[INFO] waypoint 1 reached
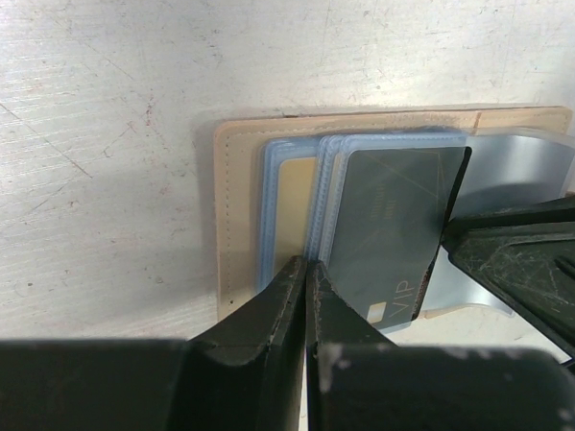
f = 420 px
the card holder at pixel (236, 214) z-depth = 5.6 inches
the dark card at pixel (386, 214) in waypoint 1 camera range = 6.0 inches
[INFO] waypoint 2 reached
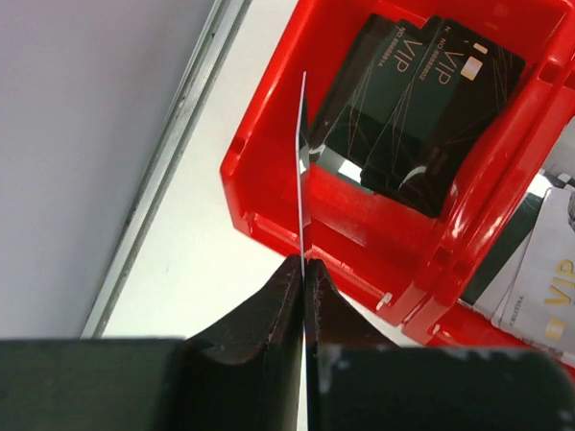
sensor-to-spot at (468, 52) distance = 8.8 inches
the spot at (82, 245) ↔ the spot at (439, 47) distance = 12.2 inches
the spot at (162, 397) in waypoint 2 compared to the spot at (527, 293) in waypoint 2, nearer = the spot at (162, 397) in waypoint 2
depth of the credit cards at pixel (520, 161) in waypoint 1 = 6.9 inches
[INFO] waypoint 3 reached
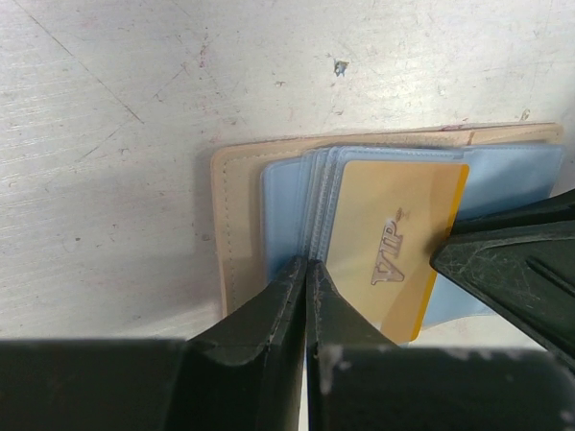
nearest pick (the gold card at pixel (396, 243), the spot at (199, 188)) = the spot at (199, 188)
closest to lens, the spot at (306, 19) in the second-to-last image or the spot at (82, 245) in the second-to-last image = the spot at (306, 19) in the second-to-last image
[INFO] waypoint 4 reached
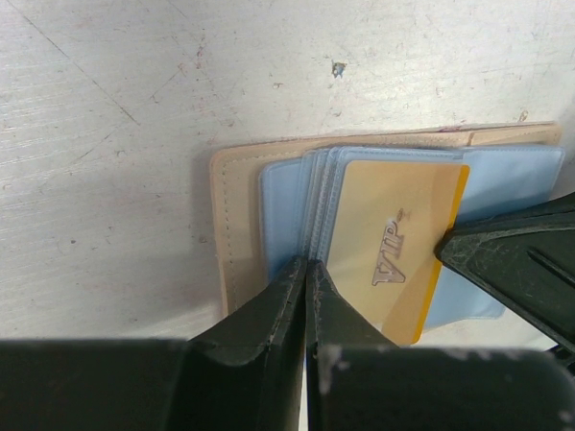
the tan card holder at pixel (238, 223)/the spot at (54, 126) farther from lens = the tan card holder at pixel (238, 223)
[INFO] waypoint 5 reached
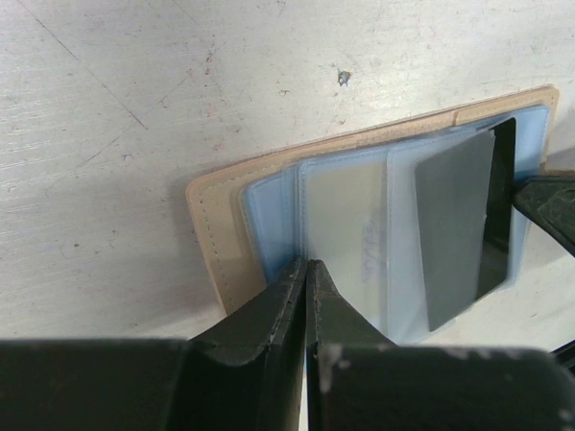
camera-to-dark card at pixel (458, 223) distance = 7.0 inches
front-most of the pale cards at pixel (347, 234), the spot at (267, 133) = the spot at (267, 133)
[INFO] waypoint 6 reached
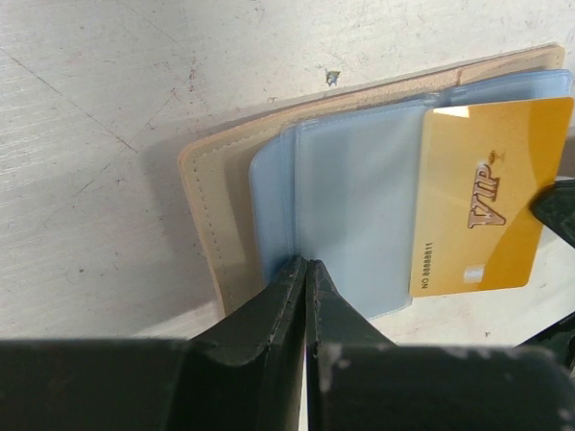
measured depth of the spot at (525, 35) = 5.9 inches
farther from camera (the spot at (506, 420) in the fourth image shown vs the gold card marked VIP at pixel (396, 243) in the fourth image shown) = the gold card marked VIP at pixel (396, 243) in the fourth image shown
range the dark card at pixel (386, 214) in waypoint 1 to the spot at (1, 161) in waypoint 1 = 4.7 inches
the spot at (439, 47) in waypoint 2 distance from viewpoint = 8.9 inches
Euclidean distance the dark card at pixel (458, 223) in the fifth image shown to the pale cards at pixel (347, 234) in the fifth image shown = 2.2 inches
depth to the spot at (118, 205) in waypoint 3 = 4.9 inches
